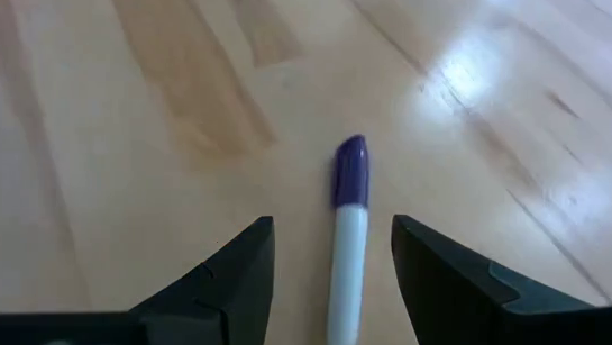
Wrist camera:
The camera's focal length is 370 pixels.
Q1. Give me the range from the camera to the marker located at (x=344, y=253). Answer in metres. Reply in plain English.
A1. From where the picture was taken, the marker located at (x=344, y=253) is about 0.136 metres away.

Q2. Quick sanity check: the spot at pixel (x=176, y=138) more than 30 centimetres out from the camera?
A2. No.

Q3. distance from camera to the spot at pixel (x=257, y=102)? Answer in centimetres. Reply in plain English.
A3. The camera is separated from the spot at pixel (x=257, y=102) by 17.9 centimetres.

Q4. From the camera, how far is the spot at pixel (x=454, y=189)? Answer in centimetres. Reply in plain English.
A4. The camera sees the spot at pixel (x=454, y=189) at a depth of 17.0 centimetres.

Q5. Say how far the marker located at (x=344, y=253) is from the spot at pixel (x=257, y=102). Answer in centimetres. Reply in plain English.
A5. The straight-line distance between the marker located at (x=344, y=253) and the spot at pixel (x=257, y=102) is 8.5 centimetres.

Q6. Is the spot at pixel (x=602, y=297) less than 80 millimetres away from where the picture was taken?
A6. No.

